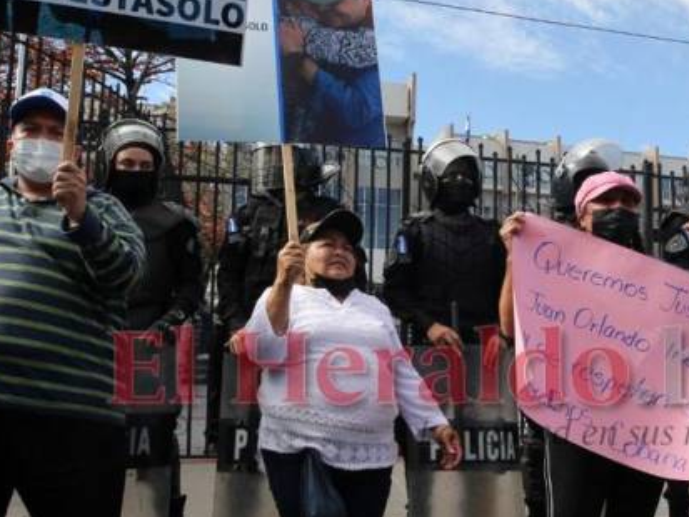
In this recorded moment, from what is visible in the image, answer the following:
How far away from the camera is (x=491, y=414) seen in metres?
4.06

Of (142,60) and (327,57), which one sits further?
(142,60)

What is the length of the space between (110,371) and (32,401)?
0.30 meters

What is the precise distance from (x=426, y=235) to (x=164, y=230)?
1397mm

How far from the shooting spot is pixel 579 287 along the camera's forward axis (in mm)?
3024

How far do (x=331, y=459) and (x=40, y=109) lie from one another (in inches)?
62.5

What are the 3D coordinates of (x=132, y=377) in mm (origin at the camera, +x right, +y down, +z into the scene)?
(-996, 568, 3968)

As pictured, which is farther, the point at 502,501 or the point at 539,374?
the point at 502,501

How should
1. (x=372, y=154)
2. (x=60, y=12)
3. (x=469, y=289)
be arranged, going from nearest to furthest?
1. (x=60, y=12)
2. (x=469, y=289)
3. (x=372, y=154)

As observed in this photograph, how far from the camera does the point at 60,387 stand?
9.09 feet

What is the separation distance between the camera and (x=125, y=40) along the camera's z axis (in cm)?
292

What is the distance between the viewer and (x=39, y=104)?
2977mm

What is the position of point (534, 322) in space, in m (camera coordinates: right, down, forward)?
(0.70, 0.24, 3.00)

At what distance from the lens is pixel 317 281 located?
323 cm

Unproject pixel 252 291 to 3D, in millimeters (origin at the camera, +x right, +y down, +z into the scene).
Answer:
(-525, 193, 4840)

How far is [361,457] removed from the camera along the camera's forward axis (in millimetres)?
2987

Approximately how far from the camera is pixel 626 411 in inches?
112

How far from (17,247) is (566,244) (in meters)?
1.92

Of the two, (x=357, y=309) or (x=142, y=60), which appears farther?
(x=142, y=60)

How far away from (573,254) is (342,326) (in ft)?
2.96

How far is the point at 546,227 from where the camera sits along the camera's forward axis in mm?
3070

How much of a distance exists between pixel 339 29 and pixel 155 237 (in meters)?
1.45

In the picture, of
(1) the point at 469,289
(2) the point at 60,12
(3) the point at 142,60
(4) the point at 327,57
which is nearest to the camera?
(2) the point at 60,12
